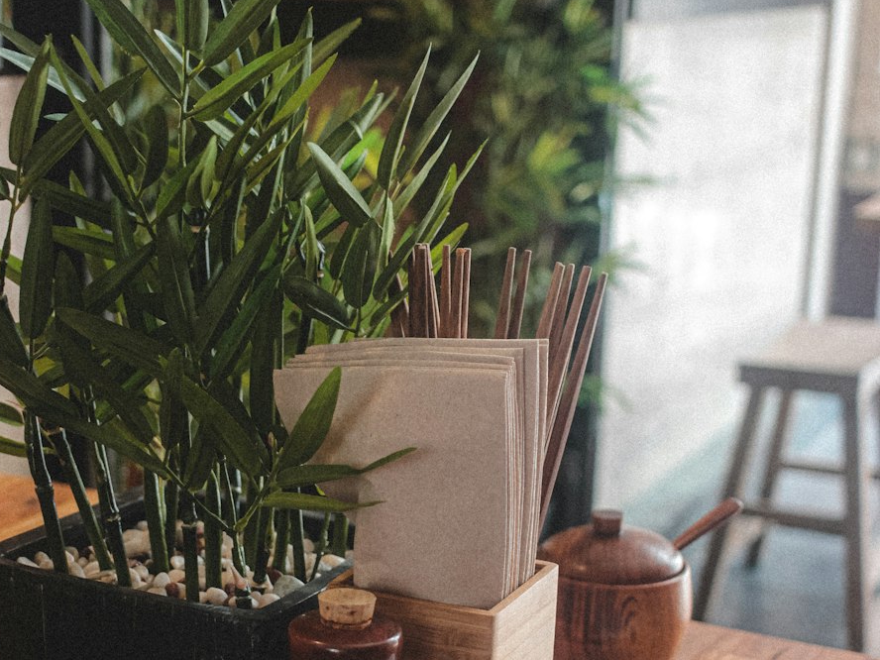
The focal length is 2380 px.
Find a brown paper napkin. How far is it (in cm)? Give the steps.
Pixel: (426, 483)
Edge pixels: (372, 345), (488, 607)
Span in pixels = √((488 - 372)² + (607 - 345)²) = 287 px
Actual span ≈ 12.8 cm
Distance from the camera = focal length × actual span / span in pixels = 2380 × 12.8 / 287 = 106.1 cm
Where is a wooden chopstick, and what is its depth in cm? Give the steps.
Pixel: (571, 400)
Edge pixels: (538, 519), (603, 275)
Span in pixels = √((603 - 538)² + (519 - 275)²) = 253 px
Actual span ≈ 12.5 cm
Distance from the camera = focal length × actual span / span in pixels = 2380 × 12.5 / 253 = 117.6 cm
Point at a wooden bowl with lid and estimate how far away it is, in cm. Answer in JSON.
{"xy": [615, 605], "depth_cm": 126.7}
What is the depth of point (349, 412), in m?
1.07
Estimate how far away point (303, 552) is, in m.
1.21
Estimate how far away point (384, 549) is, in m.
1.07
